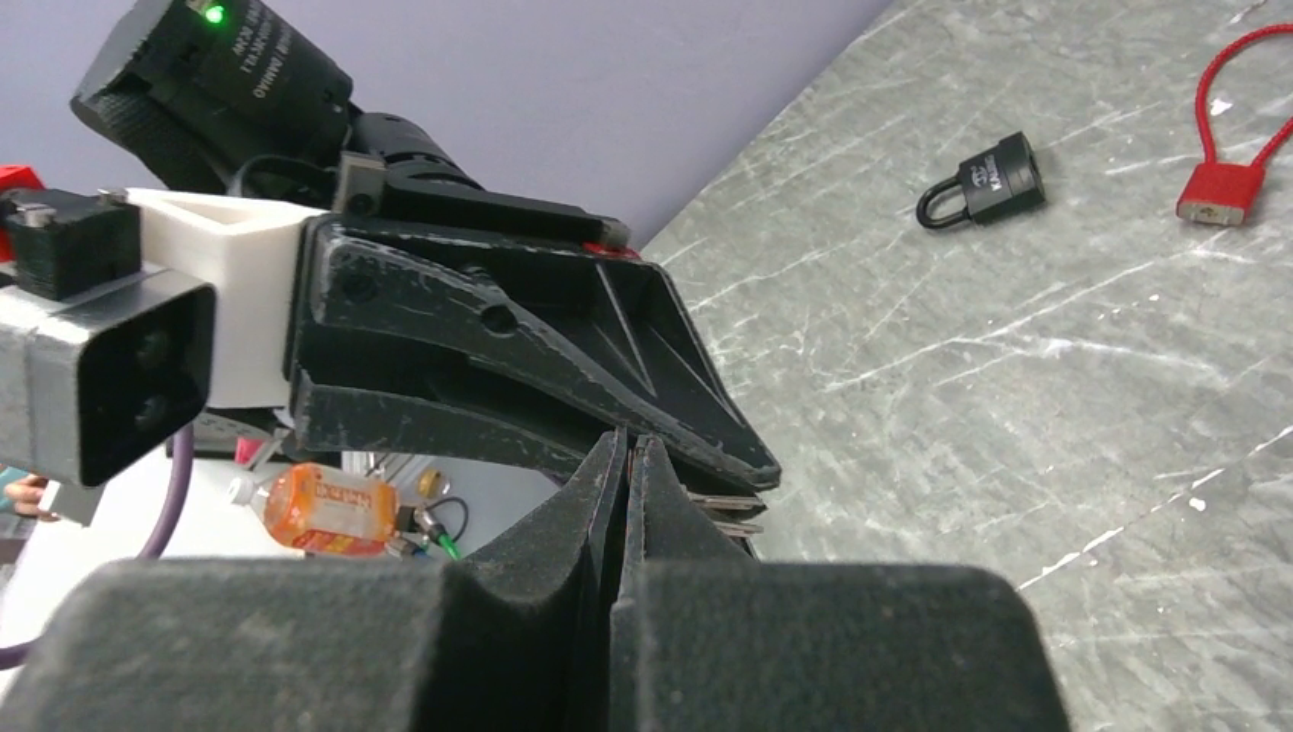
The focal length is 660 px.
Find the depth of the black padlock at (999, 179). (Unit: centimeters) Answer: Close to 47.6 cm.
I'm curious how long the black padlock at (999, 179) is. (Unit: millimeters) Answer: Probably 90 mm.
